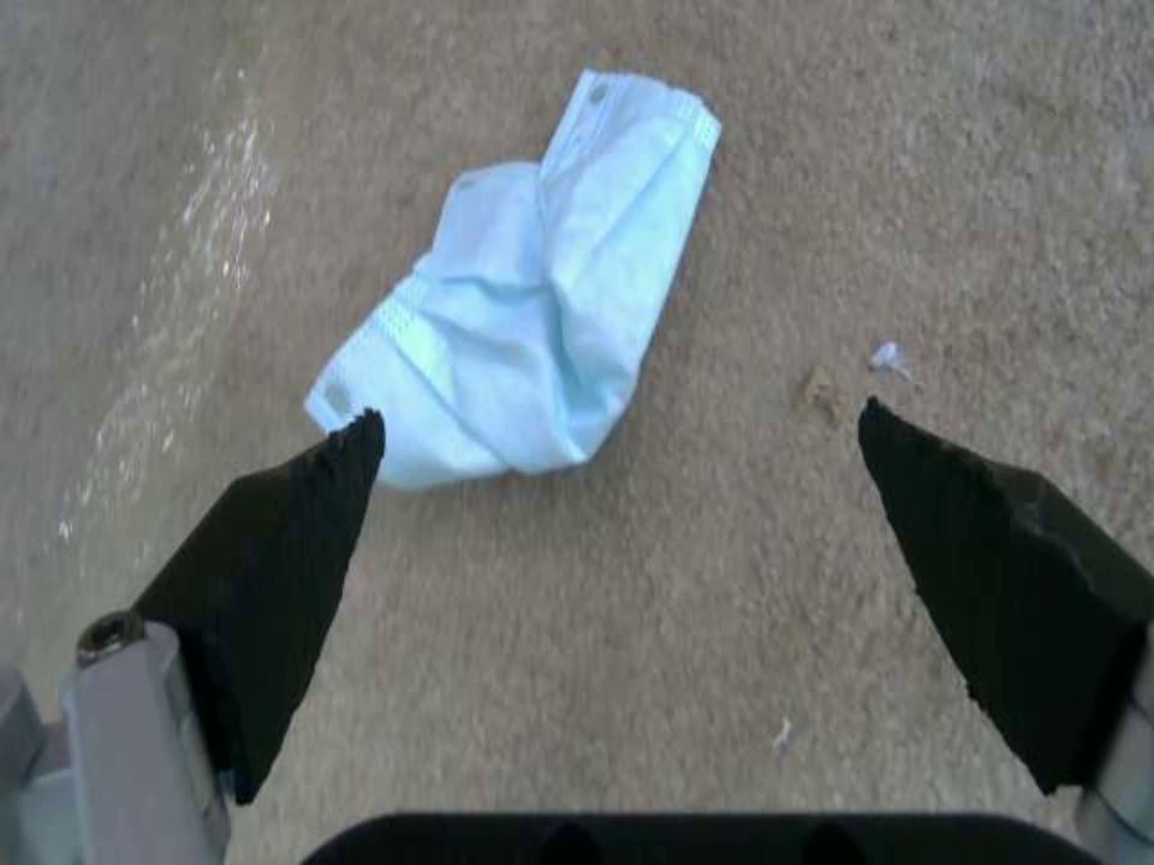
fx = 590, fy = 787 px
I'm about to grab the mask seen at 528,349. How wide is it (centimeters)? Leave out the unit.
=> 7.8
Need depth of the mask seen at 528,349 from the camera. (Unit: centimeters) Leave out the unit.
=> 16.8
